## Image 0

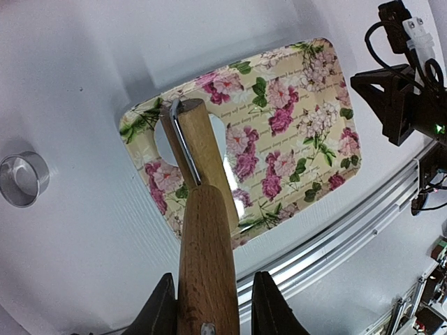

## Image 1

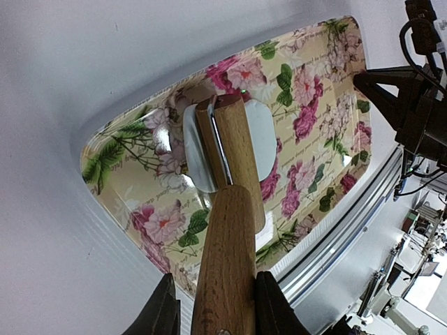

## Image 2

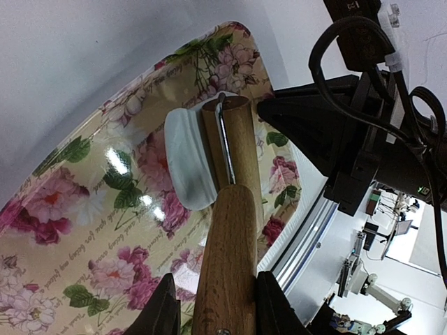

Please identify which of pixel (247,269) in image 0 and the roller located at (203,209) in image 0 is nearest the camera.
The closer one is the roller located at (203,209) in image 0.

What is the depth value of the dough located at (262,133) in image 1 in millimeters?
Roughly 168 mm.

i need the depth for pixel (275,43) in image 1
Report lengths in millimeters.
Close to 163 mm.

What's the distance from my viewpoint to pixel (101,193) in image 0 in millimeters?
Depth: 258 mm.

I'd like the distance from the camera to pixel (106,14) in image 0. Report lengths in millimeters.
Approximately 214 mm.

